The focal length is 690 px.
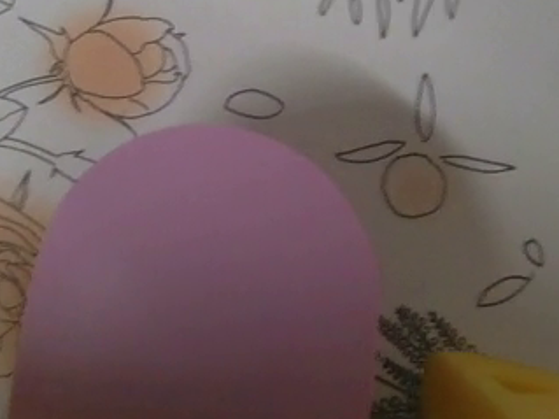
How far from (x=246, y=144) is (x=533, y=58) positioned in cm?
4.9

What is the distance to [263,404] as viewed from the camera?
7.8cm

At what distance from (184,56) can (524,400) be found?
0.063 m

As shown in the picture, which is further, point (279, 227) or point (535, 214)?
point (535, 214)

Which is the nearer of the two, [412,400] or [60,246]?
[60,246]

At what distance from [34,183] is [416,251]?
57 mm

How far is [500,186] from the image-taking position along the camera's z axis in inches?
4.04

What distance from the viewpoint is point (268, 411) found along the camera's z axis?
0.257 ft

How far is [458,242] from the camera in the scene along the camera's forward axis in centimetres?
10.3

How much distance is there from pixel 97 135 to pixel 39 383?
0.039m

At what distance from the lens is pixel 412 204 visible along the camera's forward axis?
102 millimetres

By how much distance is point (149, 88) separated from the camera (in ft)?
0.332

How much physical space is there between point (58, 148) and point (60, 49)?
15 mm

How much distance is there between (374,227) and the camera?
0.336 feet

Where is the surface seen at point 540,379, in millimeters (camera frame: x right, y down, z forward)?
(30, 20, 88)

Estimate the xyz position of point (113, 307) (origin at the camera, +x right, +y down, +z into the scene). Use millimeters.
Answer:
(-18, 11, 75)

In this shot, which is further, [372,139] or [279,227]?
[372,139]

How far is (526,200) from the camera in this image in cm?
10.3

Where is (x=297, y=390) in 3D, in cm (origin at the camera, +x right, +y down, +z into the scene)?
(0.2, 1.9, 7.8)

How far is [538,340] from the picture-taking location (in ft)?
0.339
